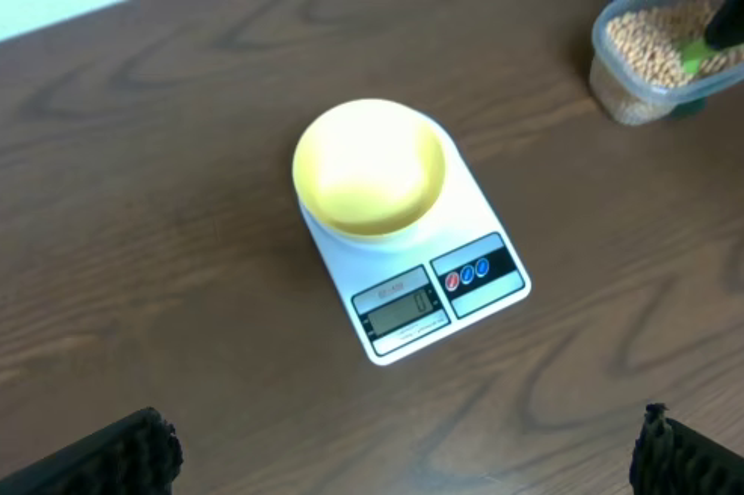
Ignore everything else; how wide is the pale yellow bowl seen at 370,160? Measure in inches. About 4.7 inches.
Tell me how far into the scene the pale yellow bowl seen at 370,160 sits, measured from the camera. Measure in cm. About 42.1 centimeters.
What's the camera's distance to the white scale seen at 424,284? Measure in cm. About 41.2 centimeters.
